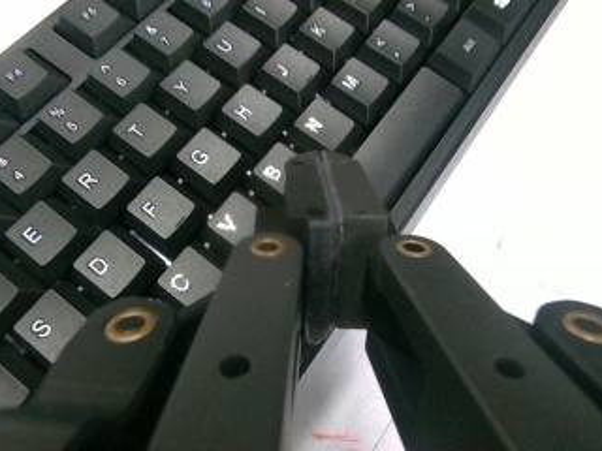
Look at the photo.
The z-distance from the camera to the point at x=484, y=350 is 56 mm.
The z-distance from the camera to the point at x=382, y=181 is 114 mm.
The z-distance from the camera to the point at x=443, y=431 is 59 mm.
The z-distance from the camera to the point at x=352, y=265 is 84 mm.
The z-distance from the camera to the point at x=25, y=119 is 113 mm.
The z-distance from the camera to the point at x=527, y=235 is 131 mm.
